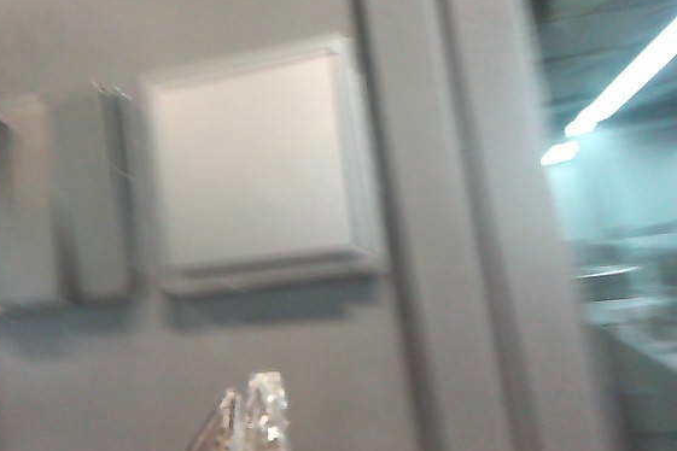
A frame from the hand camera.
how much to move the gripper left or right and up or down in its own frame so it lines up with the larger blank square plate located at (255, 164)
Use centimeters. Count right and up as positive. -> (-1.0, -2.3)
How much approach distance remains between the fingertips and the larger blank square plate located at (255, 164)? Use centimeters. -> 12.5
